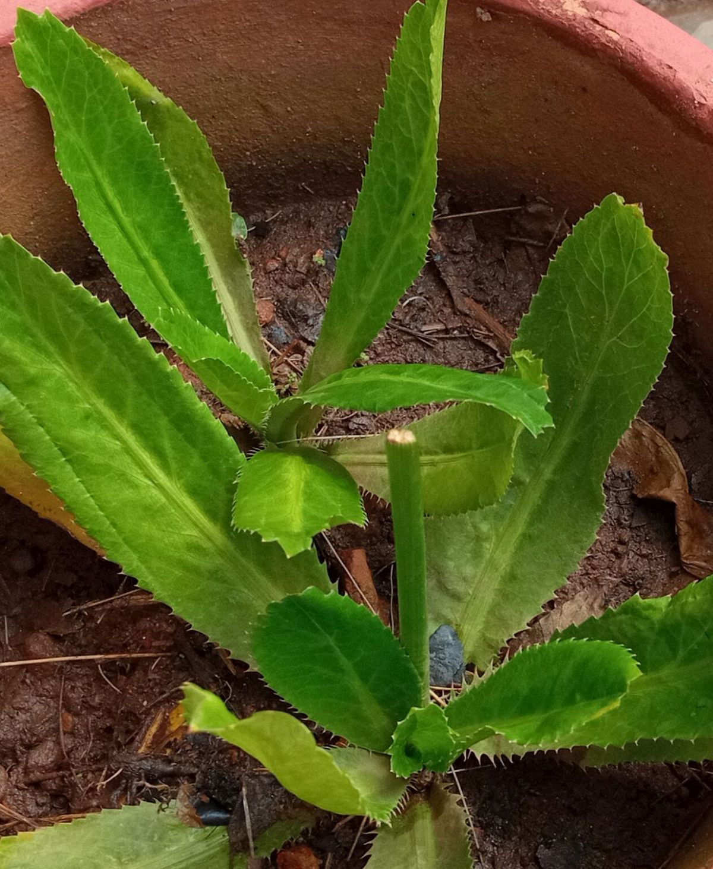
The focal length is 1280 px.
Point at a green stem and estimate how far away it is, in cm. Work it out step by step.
Position in the image: (410, 548)
Opposite edges: (399, 428), (425, 702)
Apparent size = √((425 - 399)² + (702 - 428)²) = 275 px
True size ≈ 6.6 cm
Depth = focal length · true size / apparent size = 1280 · 6.6 / 275 = 30.7 cm
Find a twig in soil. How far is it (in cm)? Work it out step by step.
Position in the image: (467, 814)
Opposite edges: (452, 767), (482, 862)
Apparent size = √((482 - 452)² + (862 - 767)²) = 100 px
True size ≈ 2.7 cm
Depth = focal length · true size / apparent size = 1280 · 2.7 / 100 = 34.6 cm
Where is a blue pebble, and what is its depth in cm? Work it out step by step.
Position in the image: (446, 656)
Opposite edges: (445, 625), (447, 684)
Apparent size = √((447 - 445)² + (684 - 625)²) = 59 px
True size ≈ 1.7 cm
Depth = focal length · true size / apparent size = 1280 · 1.7 / 59 = 36.9 cm
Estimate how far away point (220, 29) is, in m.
0.374
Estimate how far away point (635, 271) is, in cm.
33.2
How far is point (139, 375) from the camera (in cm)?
32.2
